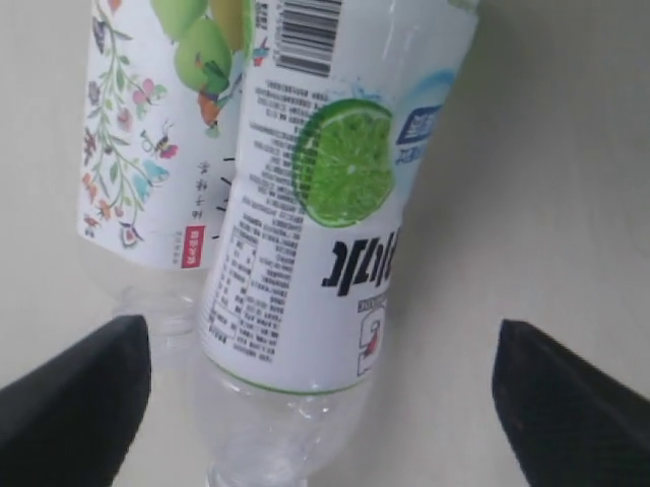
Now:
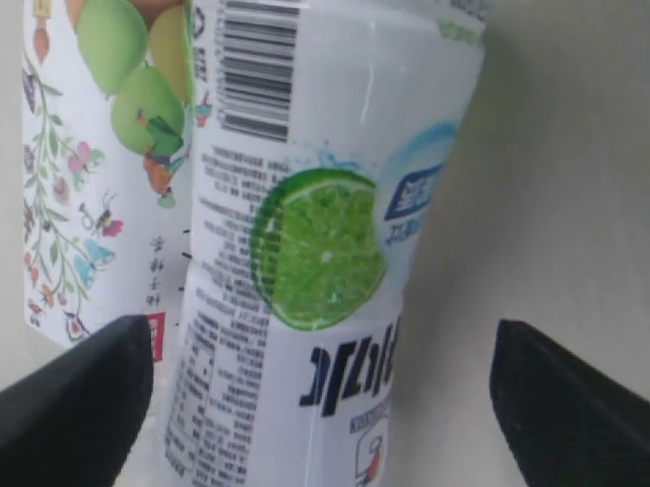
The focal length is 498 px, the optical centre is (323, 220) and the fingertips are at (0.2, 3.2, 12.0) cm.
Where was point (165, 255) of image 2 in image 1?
[208, 177]
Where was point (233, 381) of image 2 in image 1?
[271, 267]
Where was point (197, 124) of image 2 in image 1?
[253, 64]
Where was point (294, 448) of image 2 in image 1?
[315, 319]
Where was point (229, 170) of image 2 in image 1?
[279, 100]
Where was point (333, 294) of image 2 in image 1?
[354, 200]
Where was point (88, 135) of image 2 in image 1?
[153, 73]
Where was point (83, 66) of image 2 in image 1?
[153, 15]
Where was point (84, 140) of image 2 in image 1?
[149, 77]
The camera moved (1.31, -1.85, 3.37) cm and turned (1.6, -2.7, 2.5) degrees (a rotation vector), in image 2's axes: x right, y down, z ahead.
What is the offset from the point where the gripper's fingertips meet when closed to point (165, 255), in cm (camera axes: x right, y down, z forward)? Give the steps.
In image 1: (208, 177)
Lens distortion: small
Without the rotation = (208, 177) rotated by (-1.6, 2.7, -2.5) degrees = (231, 196)
Parallax in x = 231 − 165 = 66 px
Pixels from centre = 231 − 323 = -92 px
Depth = (focal length × move right − pixels from centre × move ahead) ÷ parallax = (498 × 1.31 − (-92) × 3.37) ÷ 66 = (652.38 − (-310.04)) ÷ 66 = 962.42 ÷ 66 = 14.6 cm
Right of the camera = (x − centre x) × depth ÷ focal length = (165 − 323) × 14.6 ÷ 498 = -4.6 cm
Down from the camera = (y − centre y) × depth ÷ focal length = (255 − 220) × 14.6 ÷ 498 = 1.0 cm
From the fingertips = (right, down, depth) − fingertips = (-4.6, 1.0, 14.6) − (0.2, 3.2, 12.0) = (-4.8, -2.2, 2.6) cm
Would the fingertips close on that exact spot? no
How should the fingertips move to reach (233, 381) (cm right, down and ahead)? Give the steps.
In image 1: (271, 267)
Lens distortion: small
Without the rotation = (271, 267) rotated by (-1.6, 2.7, -2.5) degrees = (297, 283)
Parallax in y = 283 − 381 = -98 px
Pixels from centre = 283 − 220 = 63 px
Depth = (focal length × move down − pixels from centre × move ahead) ÷ parallax = (498 × (-1.85) − 63 × 3.37) ÷ (-98) = (-921.3 − 212.31) ÷ (-98) = -1133.61 ÷ (-98) = 11.6 cm
Right of the camera = (x − centre x) × depth ÷ focal length = (233 − 323) × 11.6 ÷ 498 = -2.1 cm
Down from the camera = (y − centre y) × depth ÷ focal length = (381 − 220) × 11.6 ÷ 498 = 3.8 cm
From the fingertips = (right, down, depth) − fingertips = (-2.1, 3.8, 11.6) − (0.2, 3.2, 12.0) = (-2.3, 0.6, -0.4) cm
Would the fingertips close on that exact spot? maybe
